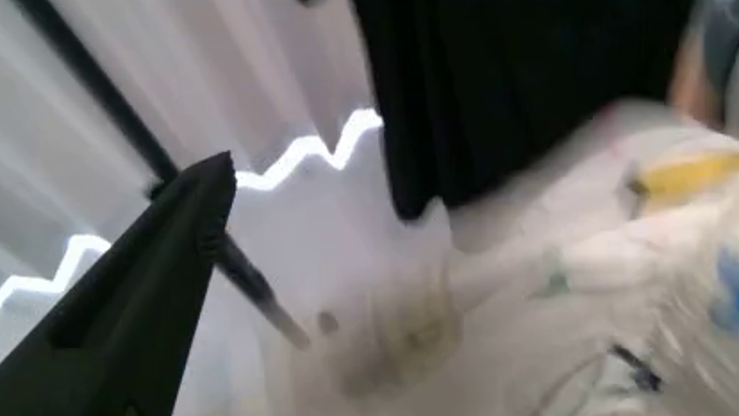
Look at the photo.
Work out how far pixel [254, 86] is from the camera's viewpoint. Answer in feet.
4.2 ft

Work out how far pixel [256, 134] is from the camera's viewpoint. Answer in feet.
4.6 ft

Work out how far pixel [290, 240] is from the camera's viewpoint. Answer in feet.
4.5 ft

